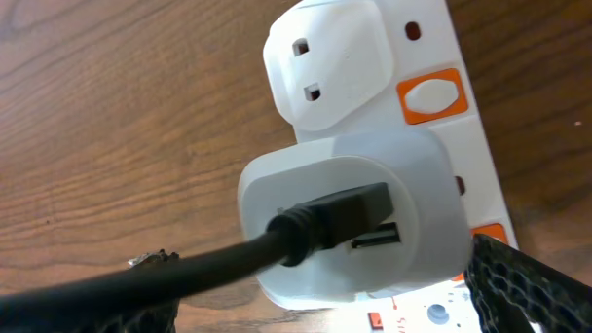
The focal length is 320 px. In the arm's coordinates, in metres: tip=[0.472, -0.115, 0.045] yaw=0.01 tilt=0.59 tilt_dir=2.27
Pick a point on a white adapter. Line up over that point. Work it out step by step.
White adapter: pixel (351, 273)
Going straight down, the gripper lands at: (307, 272)
Gap right in the image: about 0.015 m
Gap up in the image: about 0.004 m
Image right, in the arm's axes = (cos(yaw), sin(yaw)) = (cos(0.01), sin(0.01)) = (1.000, 0.010)
Image up, in the arm's axes = (-sin(yaw), cos(yaw)) = (-0.010, 1.000)
Move = gap right * image right + gap up * image up = 0.015 * (1.000, 0.010) + 0.004 * (-0.010, 1.000) = (0.015, 0.004) m
Target = tip + move = (0.472, -0.115) + (0.015, 0.004) = (0.487, -0.111) m
Distance to move = sqrt(0.015^2 + 0.004^2) = 0.016 m
Lined up already (within 0.02 m)? 0.016 < 0.02, so yes
